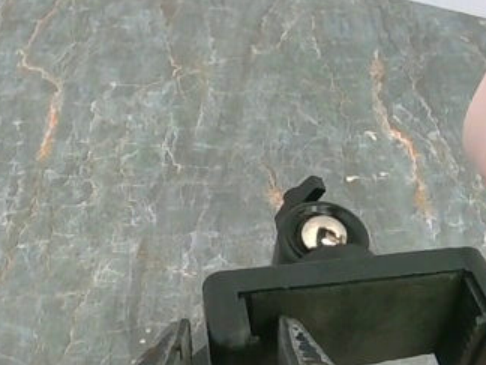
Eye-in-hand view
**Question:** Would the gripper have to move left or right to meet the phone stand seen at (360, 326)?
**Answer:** Right.

